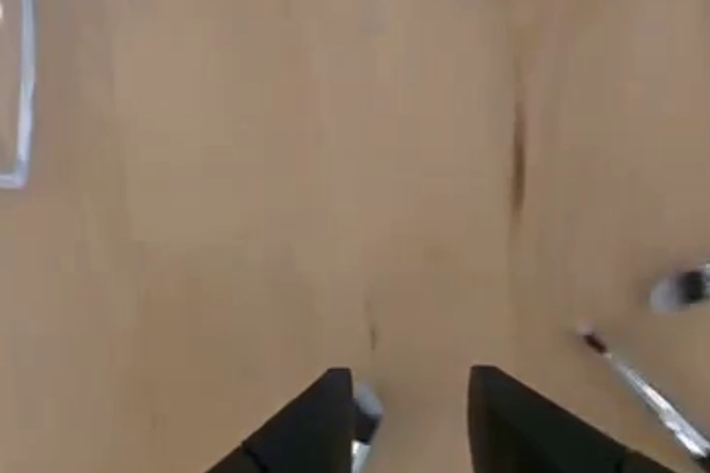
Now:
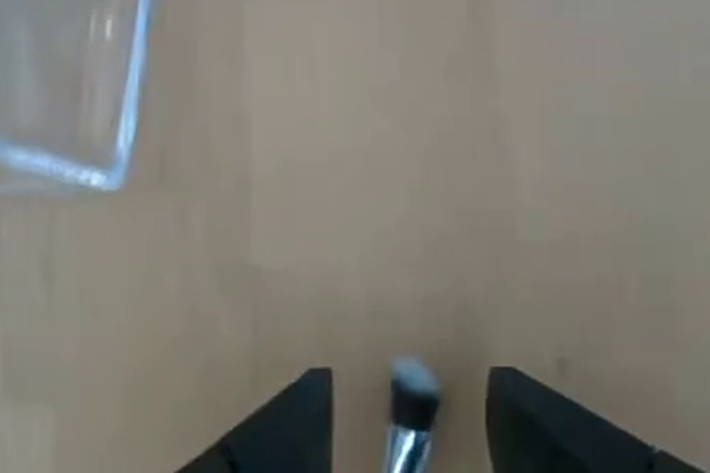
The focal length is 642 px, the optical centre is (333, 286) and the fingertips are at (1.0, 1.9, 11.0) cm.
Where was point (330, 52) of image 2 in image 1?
[185, 68]
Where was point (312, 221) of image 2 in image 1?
[179, 205]
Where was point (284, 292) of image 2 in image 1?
[161, 263]
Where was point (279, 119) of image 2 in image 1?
[148, 124]
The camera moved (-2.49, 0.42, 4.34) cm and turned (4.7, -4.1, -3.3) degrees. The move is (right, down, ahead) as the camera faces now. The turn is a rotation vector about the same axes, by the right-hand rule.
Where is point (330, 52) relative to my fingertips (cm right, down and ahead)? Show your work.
Match in image 1: (185, 68)
Lens distortion: small
Corrected for the turn = (185, 68) rotated by (-4.7, 4.1, 3.3) degrees = (246, 121)
Shift in x = 246 - 330 = -84 px
Pixels from centre = 246 - 333 = -87 px
Depth = (focal length · move right - pixels from centre · move ahead) / shift = (642 · (-2.49) - (-87) · 4.34) / (-84) = (-1598.58 - (-377.58)) / (-84) = -1221 / (-84) = 14.5 cm
Right of the camera = (x - centre x) · depth / focal length = (330 - 333) · 14.5 / 642 = -0.1 cm
Down from the camera = (y - centre y) · depth / focal length = (52 - 286) · 14.5 / 642 = -5.3 cm
From the fingertips = (right, down, depth) - fingertips = (-0.1, -5.3, 14.5) - (1.0, 1.9, 11.0) = (-1.1, -7.2, 3.5) cm
Between the fingers? no
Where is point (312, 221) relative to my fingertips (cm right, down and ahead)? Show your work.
Match in image 1: (179, 205)
Lens distortion: small
Corrected for the turn = (179, 205) rotated by (-4.7, 4.1, 3.3) degrees = (231, 252)
Shift in x = 231 - 312 = -81 px
Pixels from centre = 231 - 333 = -102 px
Depth = (focal length · move right - pixels from centre · move ahead) / shift = (642 · (-2.49) - (-102) · 4.34) / (-81) = (-1598.58 - (-442.68)) / (-81) = -1155.9 / (-81) = 14.3 cm
Right of the camera = (x - centre x) · depth / focal length = (312 - 333) · 14.3 / 642 = -0.5 cm
Down from the camera = (y - centre y) · depth / focal length = (221 - 286) · 14.3 / 642 = -1.4 cm
From the fingertips = (right, down, depth) - fingertips = (-0.5, -1.4, 14.3) - (1.0, 1.9, 11.0) = (-1.5, -3.3, 3.3) cm
Between the fingers? no
